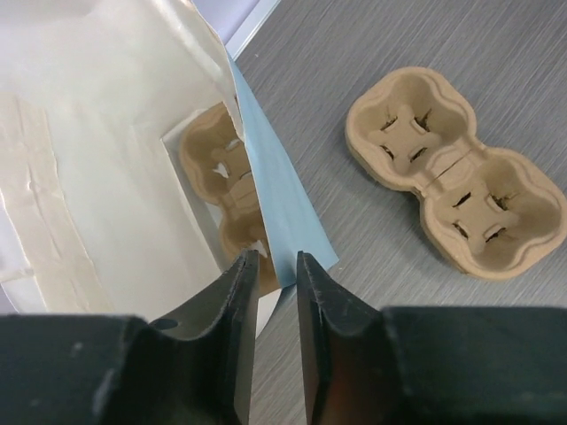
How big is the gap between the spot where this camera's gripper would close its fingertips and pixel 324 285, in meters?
0.052

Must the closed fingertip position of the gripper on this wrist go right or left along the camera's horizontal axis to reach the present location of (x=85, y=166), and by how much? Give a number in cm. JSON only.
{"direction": "left", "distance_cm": 15.8}

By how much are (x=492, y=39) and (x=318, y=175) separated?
0.794 feet

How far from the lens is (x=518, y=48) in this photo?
37.2cm

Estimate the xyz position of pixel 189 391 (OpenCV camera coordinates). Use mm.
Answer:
(-15, 27, 53)

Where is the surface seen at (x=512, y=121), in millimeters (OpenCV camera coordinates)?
(243, -99, 367)

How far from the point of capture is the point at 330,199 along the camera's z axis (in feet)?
1.314

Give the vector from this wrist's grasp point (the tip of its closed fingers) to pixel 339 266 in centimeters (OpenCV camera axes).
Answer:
(6.6, 4.0, 24.1)

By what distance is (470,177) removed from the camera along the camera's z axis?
0.317 meters

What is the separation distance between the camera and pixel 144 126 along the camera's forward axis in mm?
356

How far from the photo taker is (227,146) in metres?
0.431

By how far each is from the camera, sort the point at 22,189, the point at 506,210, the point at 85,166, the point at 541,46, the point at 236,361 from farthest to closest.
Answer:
the point at 541,46, the point at 506,210, the point at 85,166, the point at 22,189, the point at 236,361

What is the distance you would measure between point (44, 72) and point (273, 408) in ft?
1.267

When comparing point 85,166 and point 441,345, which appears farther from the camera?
point 85,166

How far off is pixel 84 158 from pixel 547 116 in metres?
0.449

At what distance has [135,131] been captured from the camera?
1.137 ft

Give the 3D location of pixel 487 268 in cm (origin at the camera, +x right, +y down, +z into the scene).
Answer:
(17.7, 4.7, 30.0)

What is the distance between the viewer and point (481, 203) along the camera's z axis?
1.129 ft

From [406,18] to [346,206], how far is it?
0.232 metres

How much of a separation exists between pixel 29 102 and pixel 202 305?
24.3cm

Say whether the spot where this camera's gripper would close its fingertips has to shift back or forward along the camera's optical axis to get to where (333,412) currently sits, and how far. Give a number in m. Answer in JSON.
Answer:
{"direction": "back", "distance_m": 0.081}

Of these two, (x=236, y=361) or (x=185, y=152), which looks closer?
(x=236, y=361)

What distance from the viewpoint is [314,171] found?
40.8 cm

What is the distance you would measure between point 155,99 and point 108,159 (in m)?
0.077

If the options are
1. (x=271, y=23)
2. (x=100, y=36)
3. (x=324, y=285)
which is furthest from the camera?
(x=271, y=23)

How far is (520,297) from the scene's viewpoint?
0.349 m

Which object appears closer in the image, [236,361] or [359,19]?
[236,361]
